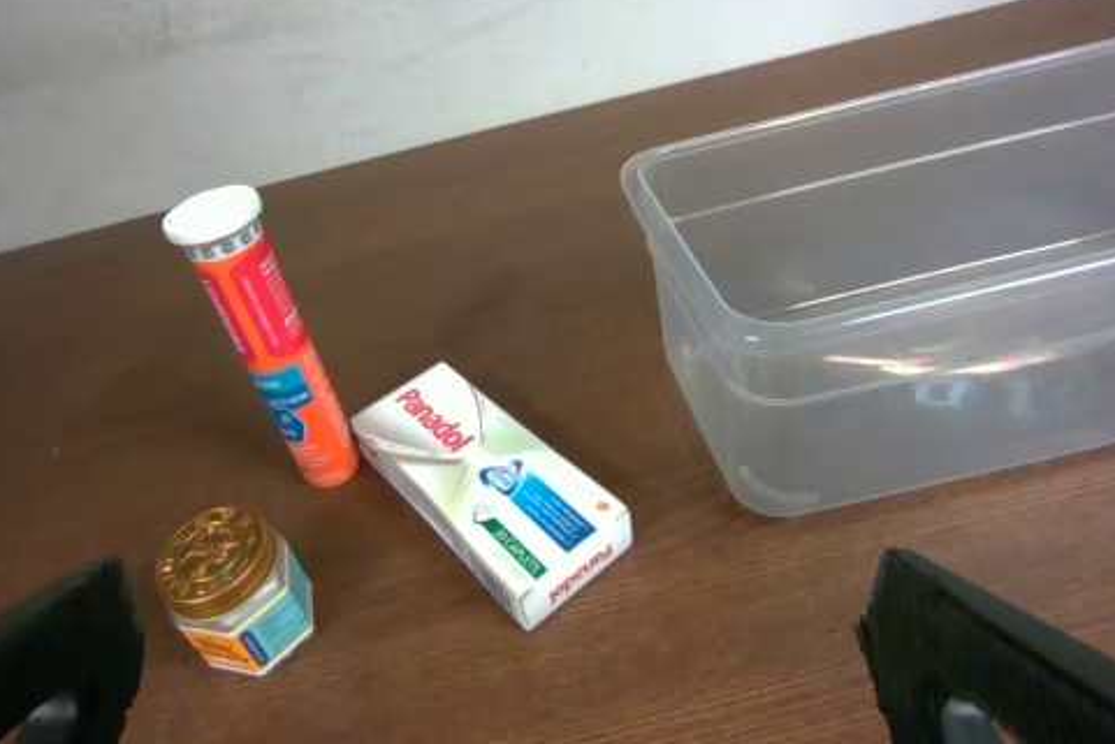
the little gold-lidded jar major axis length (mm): 58
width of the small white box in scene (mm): 51
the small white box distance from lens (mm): 267
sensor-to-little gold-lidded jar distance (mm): 243
